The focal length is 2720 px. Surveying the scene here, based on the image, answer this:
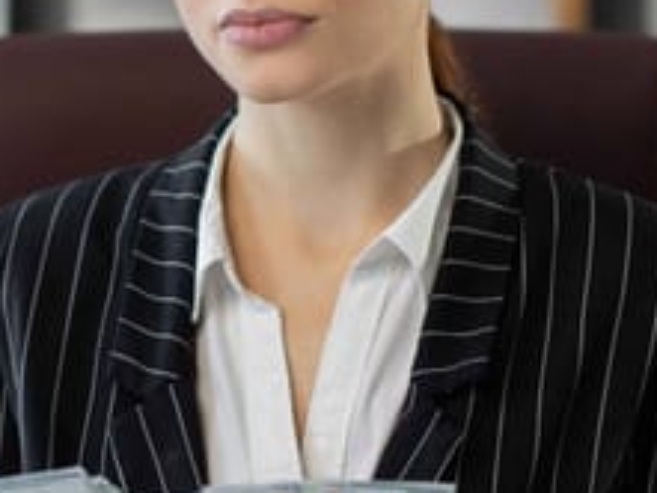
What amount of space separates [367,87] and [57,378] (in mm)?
262

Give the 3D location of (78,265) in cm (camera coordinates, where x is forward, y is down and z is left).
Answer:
(168, 1, 15)

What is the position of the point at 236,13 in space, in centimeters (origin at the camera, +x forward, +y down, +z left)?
(151, -13, 5)

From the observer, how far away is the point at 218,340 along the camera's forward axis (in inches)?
64.3

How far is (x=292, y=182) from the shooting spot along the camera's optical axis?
1631 millimetres

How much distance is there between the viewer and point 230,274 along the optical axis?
5.34ft

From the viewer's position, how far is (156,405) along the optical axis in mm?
1599

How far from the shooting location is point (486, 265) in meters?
1.63

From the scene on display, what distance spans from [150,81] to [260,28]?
1.24ft

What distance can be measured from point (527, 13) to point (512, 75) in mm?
2017

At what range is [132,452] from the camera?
5.24ft

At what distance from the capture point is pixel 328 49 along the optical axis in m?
1.52

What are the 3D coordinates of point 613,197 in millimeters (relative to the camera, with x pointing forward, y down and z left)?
(1697, -30, -175)

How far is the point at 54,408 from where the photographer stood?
164cm

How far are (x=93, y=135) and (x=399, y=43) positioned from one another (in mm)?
366

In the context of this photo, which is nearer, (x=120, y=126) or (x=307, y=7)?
(x=307, y=7)

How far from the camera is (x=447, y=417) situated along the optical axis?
1.59 metres

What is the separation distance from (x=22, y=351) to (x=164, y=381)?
0.10 meters

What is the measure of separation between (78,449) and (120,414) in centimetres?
4
